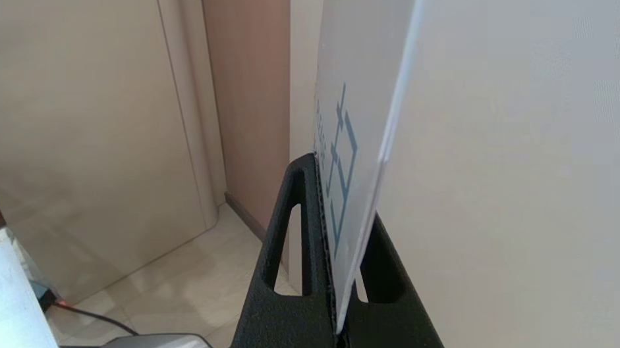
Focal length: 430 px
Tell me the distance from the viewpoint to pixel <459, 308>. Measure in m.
0.575 metres.
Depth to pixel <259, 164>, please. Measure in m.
Estimated at 0.971 metres.
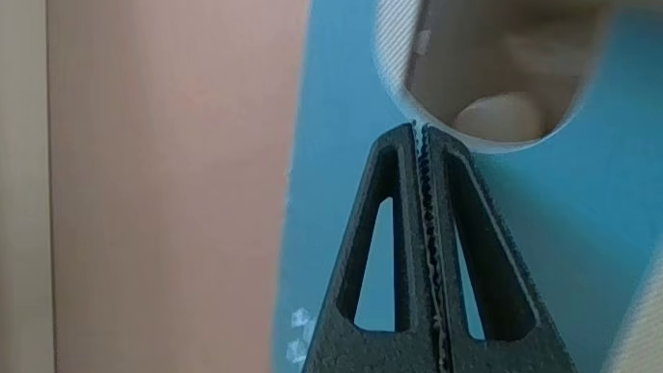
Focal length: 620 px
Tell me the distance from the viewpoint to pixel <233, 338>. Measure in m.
0.377 metres.
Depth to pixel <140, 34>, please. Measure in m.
Estimated at 0.389 metres.
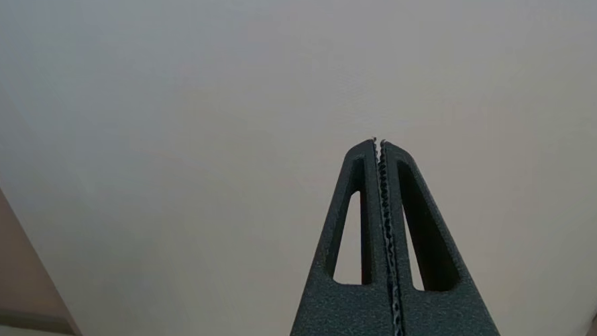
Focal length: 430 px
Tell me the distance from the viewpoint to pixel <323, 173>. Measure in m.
0.565 metres.
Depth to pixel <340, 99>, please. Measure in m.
Estimated at 0.501 metres.
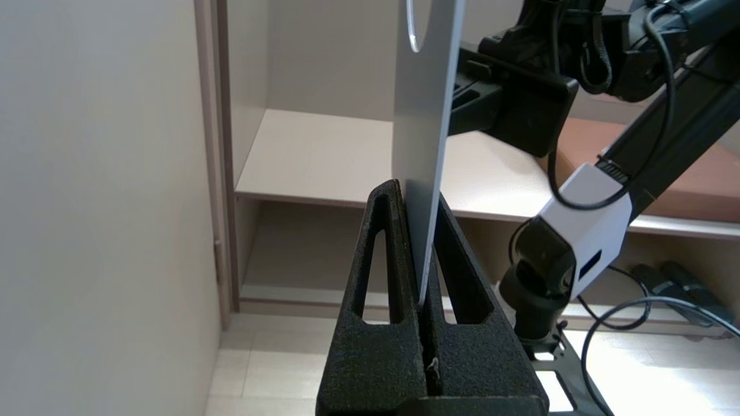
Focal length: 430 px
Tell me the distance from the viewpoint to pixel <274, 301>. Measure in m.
1.193 metres.
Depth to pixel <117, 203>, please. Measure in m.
Estimated at 0.461 metres.
